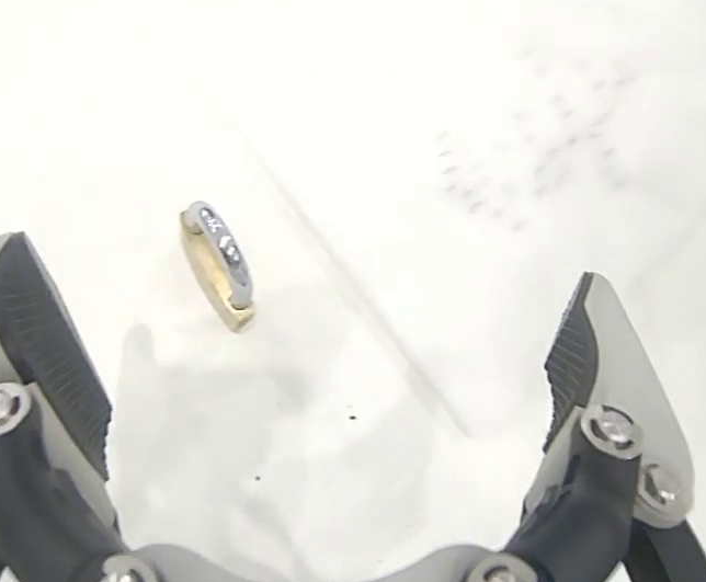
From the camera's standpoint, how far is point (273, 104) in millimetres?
236

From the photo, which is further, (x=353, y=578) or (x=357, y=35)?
(x=357, y=35)

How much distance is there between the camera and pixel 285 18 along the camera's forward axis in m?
0.246

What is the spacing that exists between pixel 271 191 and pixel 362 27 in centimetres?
10.2

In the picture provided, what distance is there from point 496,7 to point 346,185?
0.471 ft

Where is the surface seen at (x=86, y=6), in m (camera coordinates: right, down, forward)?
(-0.120, -0.128, 0.218)

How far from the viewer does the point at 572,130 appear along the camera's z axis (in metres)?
0.279

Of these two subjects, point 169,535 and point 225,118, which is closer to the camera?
point 169,535

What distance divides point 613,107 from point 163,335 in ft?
0.871

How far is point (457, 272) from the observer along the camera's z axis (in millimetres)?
246

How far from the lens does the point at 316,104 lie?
241 mm

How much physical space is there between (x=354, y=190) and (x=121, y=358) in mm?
123

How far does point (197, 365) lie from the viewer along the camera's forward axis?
208 mm

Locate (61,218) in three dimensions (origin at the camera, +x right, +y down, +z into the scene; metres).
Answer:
(-0.117, -0.029, 0.201)

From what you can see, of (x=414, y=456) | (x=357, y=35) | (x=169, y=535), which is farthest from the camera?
(x=357, y=35)

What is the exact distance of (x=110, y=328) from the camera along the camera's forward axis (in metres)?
0.200

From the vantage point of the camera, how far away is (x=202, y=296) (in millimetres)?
213

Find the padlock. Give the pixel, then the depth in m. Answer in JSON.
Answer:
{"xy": [218, 267], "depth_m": 0.200}
